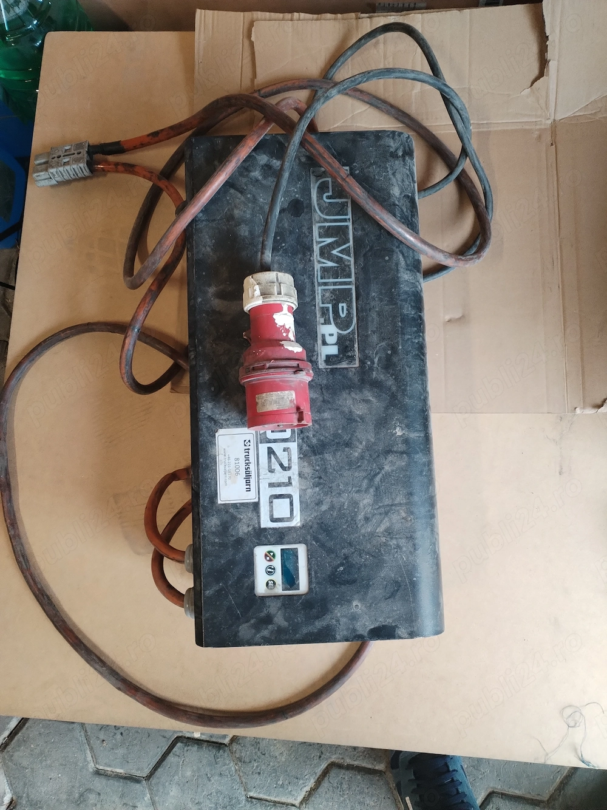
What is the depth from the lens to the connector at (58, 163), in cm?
92.0
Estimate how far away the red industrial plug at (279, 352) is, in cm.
60.9
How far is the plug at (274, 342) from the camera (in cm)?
60.9
